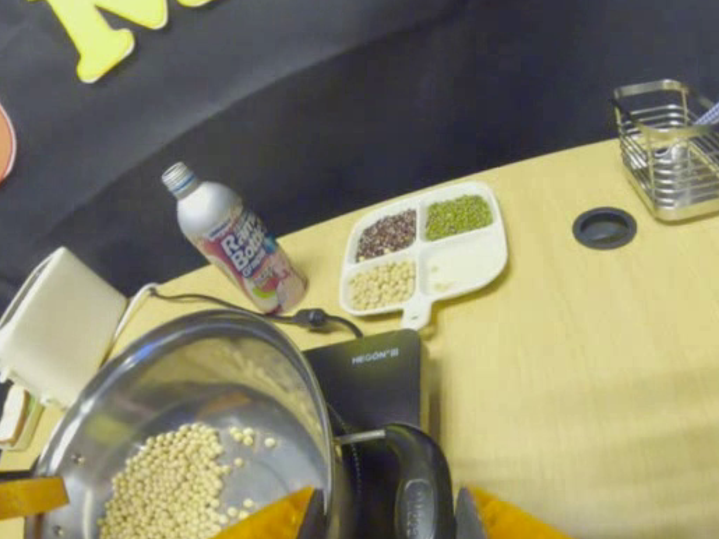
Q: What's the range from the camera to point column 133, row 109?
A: ~576 mm
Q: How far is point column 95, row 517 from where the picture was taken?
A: ~249 mm
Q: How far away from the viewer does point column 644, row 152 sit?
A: ~267 mm
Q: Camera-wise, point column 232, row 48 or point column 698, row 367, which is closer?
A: point column 698, row 367
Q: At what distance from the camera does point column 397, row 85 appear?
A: ~531 mm
